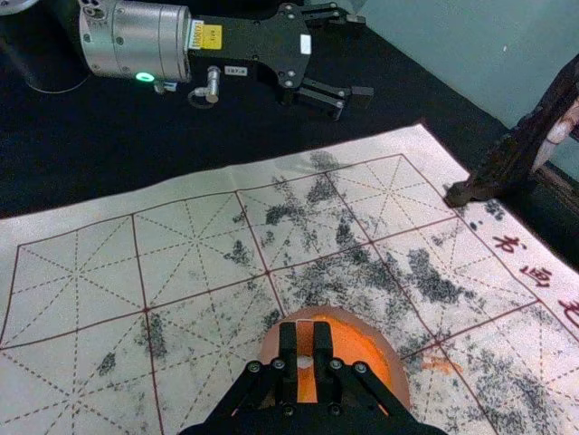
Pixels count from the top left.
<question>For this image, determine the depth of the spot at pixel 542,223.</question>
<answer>Close to 0.337 m.</answer>
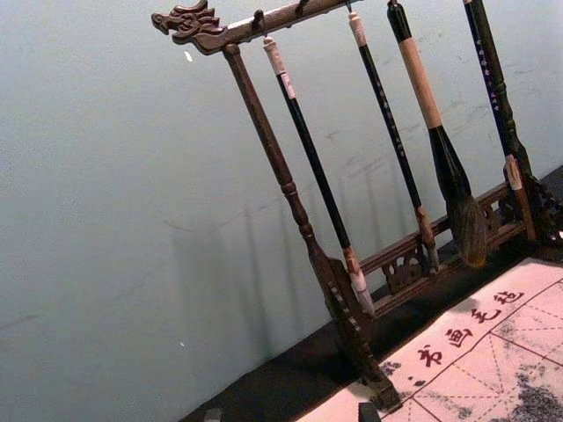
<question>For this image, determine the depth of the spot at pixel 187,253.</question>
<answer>Close to 0.363 m.</answer>
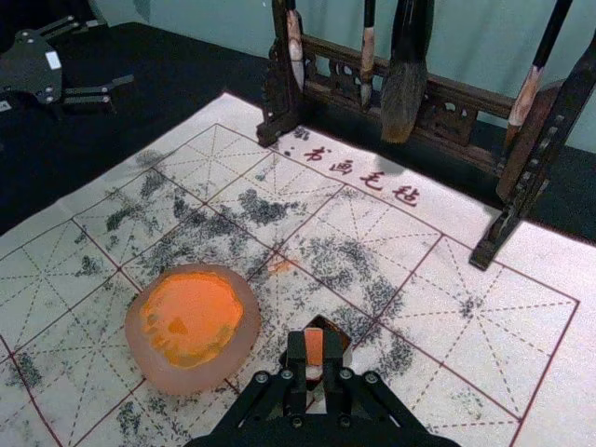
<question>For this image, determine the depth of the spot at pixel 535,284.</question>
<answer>Close to 0.262 m.</answer>
